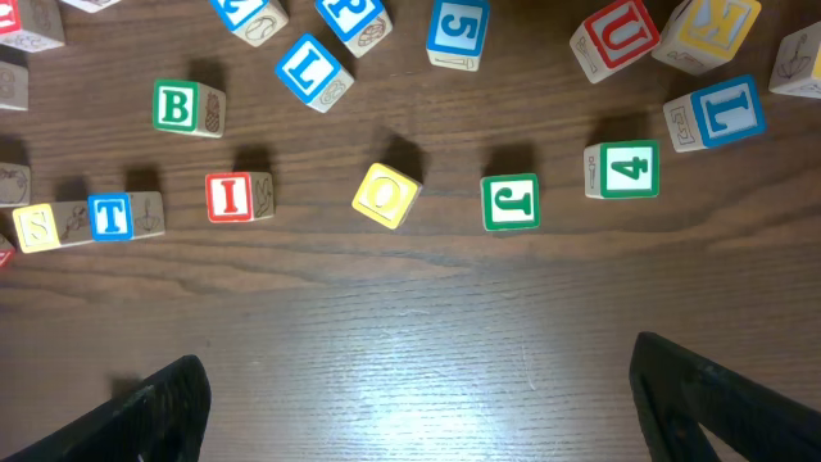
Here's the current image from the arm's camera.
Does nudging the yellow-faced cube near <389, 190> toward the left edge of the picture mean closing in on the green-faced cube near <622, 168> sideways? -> no
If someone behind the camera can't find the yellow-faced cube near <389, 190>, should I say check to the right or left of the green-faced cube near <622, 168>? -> left
